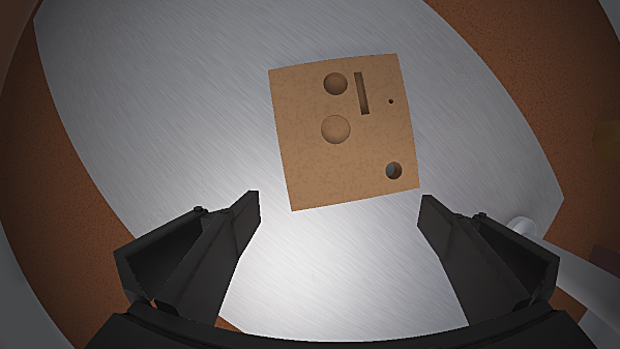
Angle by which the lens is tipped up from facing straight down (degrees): 7°
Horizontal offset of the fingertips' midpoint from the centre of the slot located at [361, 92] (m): 0.100 m
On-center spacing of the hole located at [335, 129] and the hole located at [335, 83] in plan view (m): 0.048 m
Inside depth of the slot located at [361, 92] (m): 0.014 m
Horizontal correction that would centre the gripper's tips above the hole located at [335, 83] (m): 0.104 m
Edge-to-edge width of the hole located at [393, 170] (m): 0.019 m
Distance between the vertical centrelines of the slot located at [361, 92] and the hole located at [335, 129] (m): 0.048 m
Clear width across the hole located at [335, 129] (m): 0.030 m
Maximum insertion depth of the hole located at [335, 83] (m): 0.016 m
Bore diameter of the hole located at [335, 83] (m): 0.025 m
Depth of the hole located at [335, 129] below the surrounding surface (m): 0.007 m
